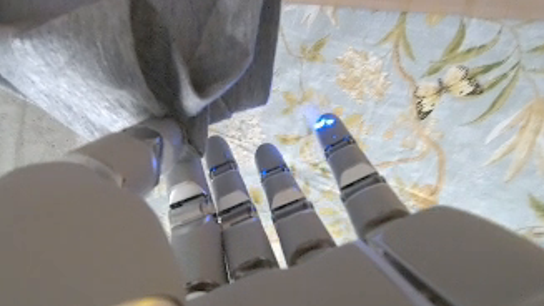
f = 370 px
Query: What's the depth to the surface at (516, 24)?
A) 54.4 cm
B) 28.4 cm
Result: A
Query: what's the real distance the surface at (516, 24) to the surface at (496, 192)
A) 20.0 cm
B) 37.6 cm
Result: A
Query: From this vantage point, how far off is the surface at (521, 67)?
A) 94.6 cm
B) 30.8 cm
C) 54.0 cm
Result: C
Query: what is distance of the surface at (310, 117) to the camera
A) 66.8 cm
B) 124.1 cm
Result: A
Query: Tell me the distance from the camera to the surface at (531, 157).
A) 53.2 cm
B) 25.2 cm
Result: A
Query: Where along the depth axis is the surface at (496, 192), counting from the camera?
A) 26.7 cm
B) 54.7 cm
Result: B
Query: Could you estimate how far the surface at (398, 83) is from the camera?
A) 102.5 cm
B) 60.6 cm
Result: B
